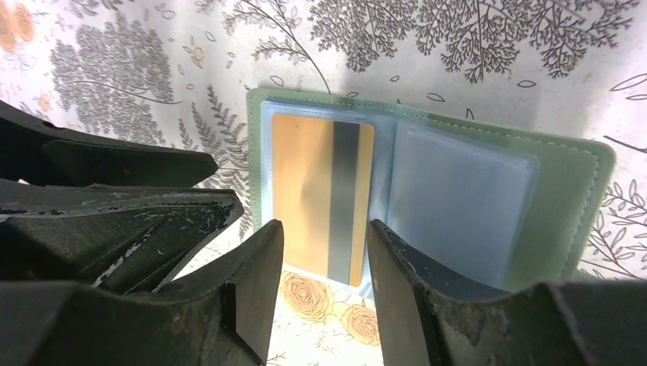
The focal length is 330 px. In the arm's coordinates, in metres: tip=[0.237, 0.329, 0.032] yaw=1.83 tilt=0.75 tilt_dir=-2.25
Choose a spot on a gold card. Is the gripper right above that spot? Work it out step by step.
Gold card: at (322, 148)
Where the gripper would land: (341, 215)
Error right in the image ≈ -0.010 m
Error up in the image ≈ 0.034 m
Image right, in the arm's axes = (cos(yaw), sin(yaw)) = (cos(1.83), sin(1.83)) = (-0.256, 0.967)
Image up, in the arm's axes = (-sin(yaw), cos(yaw)) = (-0.967, -0.256)
Move = error right × image right + error up × image up = -0.010 × (-0.256, 0.967) + 0.034 × (-0.967, -0.256) = (-0.030, -0.018) m
New position = tip + move = (0.237, 0.329) + (-0.030, -0.018) = (0.207, 0.311) m
Distance to move = √((-0.030)² + (-0.018)²) = 0.035 m
Lined up (within 0.02 m)? 0.035 ≥ 0.02, so no
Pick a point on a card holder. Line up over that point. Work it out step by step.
Card holder: at (553, 167)
Where the gripper would land: (341, 215)
Error right in the image ≈ 0.084 m
Error up in the image ≈ 0.032 m
Image right, in the arm's axes = (cos(yaw), sin(yaw)) = (cos(1.83), sin(1.83)) = (-0.256, 0.967)
Image up, in the arm's axes = (-sin(yaw), cos(yaw)) = (-0.967, -0.256)
Move = error right × image right + error up × image up = 0.084 × (-0.256, 0.967) + 0.032 × (-0.967, -0.256) = (-0.052, 0.073) m
New position = tip + move = (0.237, 0.329) + (-0.052, 0.073) = (0.185, 0.402) m
Distance to move = √((-0.052)² + 0.073²) = 0.090 m
Lined up to begin with (within 0.02 m)? 0.090 ≥ 0.02, so no
